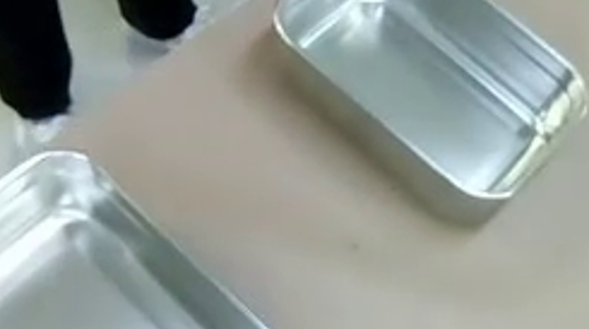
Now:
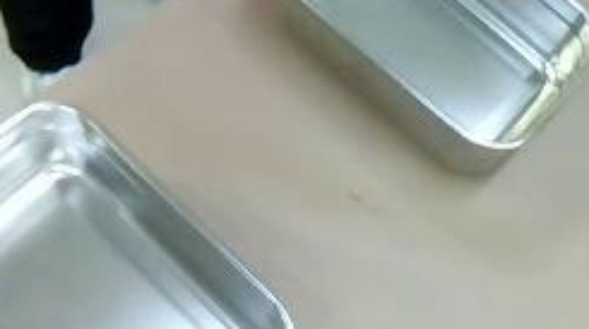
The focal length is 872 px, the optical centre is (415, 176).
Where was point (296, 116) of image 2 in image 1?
[296, 166]
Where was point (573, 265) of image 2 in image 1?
[561, 311]
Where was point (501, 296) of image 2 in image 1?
out of view
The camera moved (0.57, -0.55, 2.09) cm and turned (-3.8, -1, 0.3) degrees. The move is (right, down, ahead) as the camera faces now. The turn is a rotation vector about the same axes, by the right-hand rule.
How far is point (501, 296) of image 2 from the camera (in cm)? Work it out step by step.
Same point in image 1: out of view, so can't triangulate
Depth ≈ 49.3 cm
